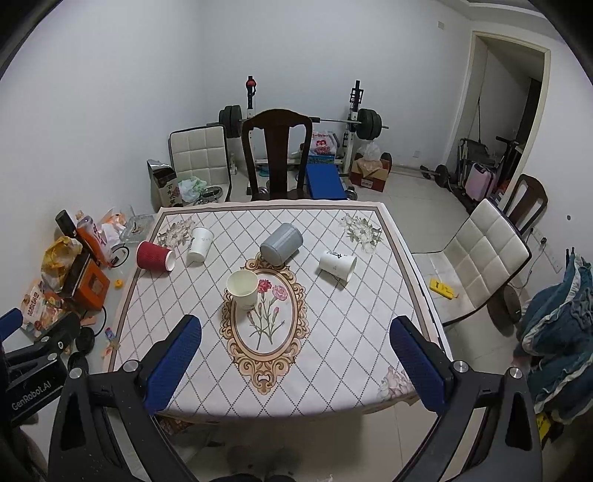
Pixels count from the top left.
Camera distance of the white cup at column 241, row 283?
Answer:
Approximately 20 in
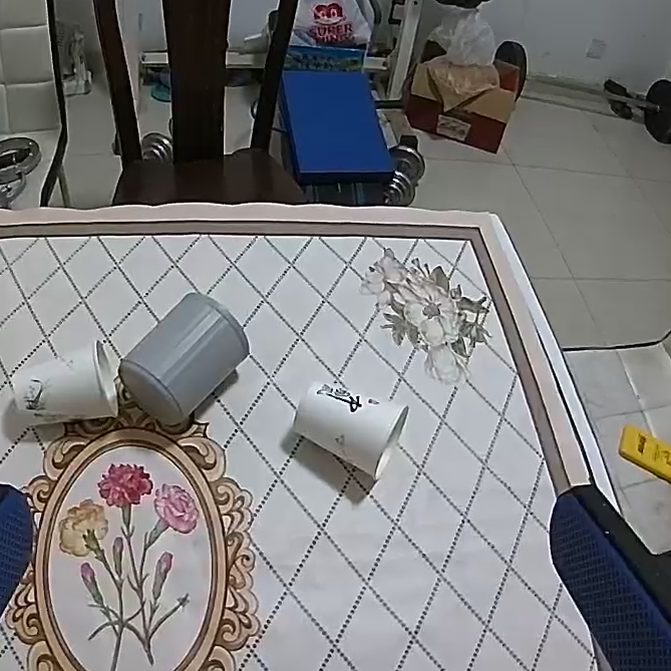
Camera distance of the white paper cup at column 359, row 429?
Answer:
Approximately 21 in
